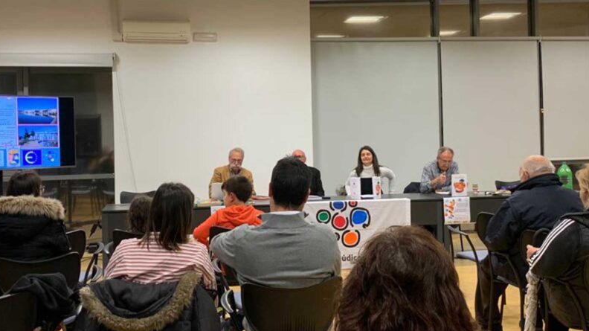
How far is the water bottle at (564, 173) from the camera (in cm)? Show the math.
Opposite edges: (560, 164), (573, 189)
Actual size ≈ 29.0 cm
Apparent size = √((573 − 560)² + (189 − 164)²) = 28 px
Focal length ≈ 660 px
Depth = focal length × actual size / apparent size = 660 × 29.0 / 28 = 683.6 cm
